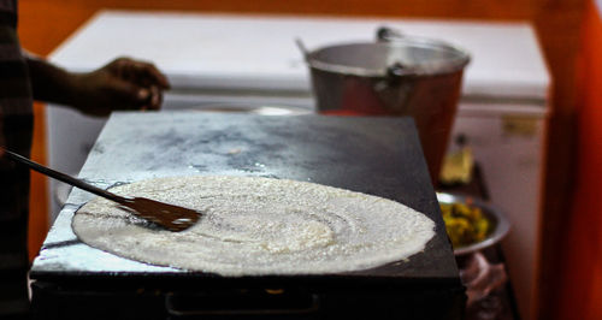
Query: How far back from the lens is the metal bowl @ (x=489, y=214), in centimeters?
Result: 213.6 centimeters
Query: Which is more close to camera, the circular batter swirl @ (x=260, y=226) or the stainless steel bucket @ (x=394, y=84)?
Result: The circular batter swirl
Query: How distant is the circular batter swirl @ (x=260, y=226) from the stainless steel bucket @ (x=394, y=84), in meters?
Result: 0.682 meters
